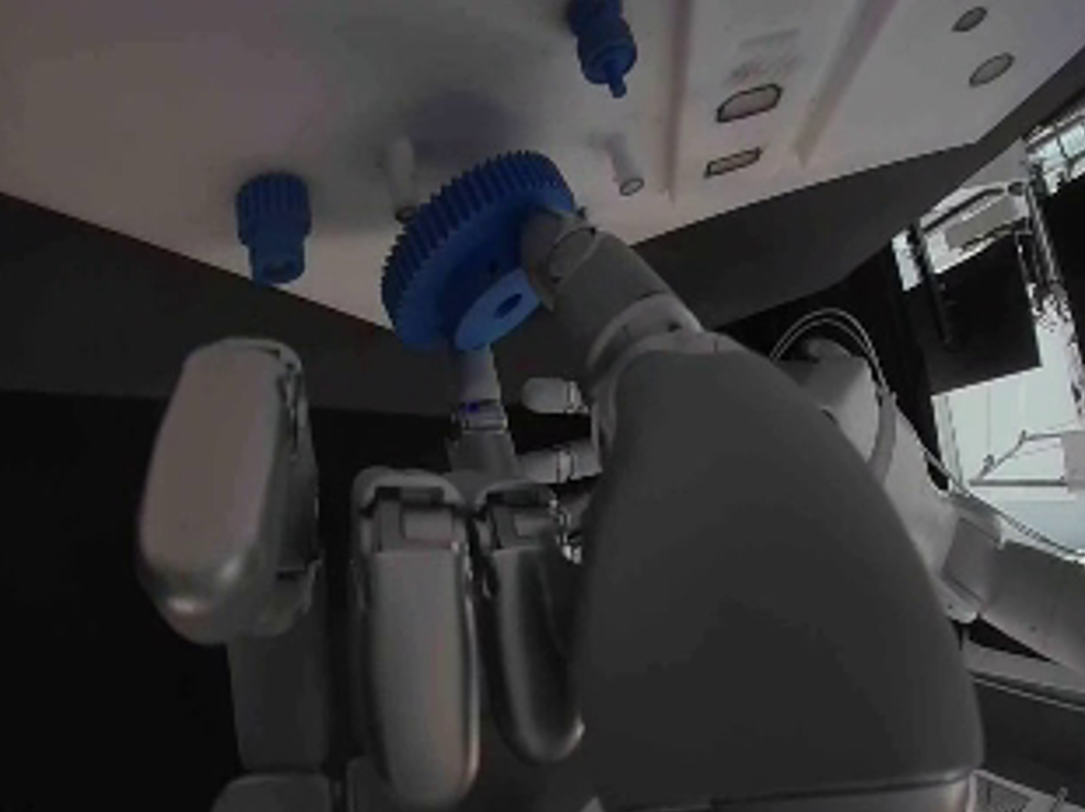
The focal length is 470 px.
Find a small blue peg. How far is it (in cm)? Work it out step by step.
Position in the image: (271, 222)
Edge pixels: (273, 173), (273, 285)
Size in pixels = 285 - 173 = 112 px
Real size ≈ 2.6 cm
Distance from the camera = focal length · real size / size in pixels = 470 · 2.6 / 112 = 10.9 cm
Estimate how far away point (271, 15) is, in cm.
6.7
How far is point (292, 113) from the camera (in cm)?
9.2
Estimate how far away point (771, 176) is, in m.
0.209
